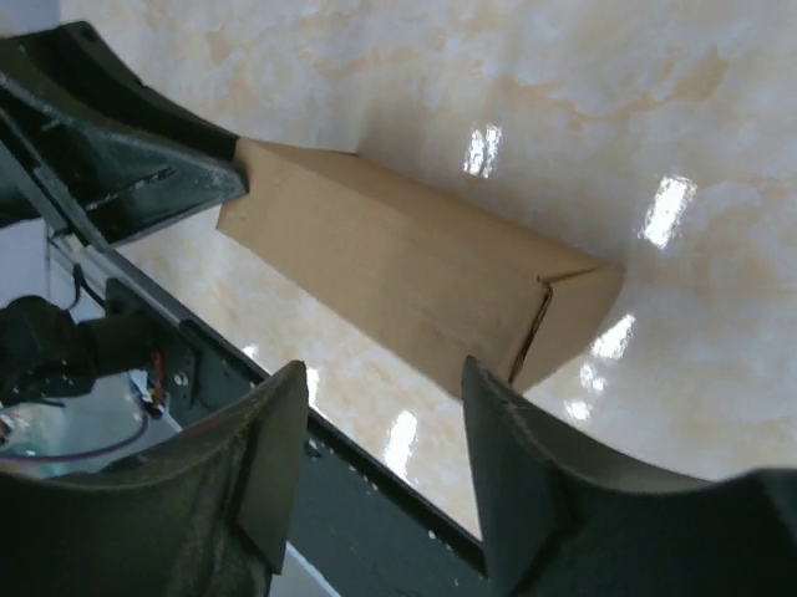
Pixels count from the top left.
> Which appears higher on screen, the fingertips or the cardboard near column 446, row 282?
the cardboard near column 446, row 282
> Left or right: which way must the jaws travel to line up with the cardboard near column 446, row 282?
right
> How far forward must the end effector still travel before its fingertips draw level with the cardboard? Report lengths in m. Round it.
0.04
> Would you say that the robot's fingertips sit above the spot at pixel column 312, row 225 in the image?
no
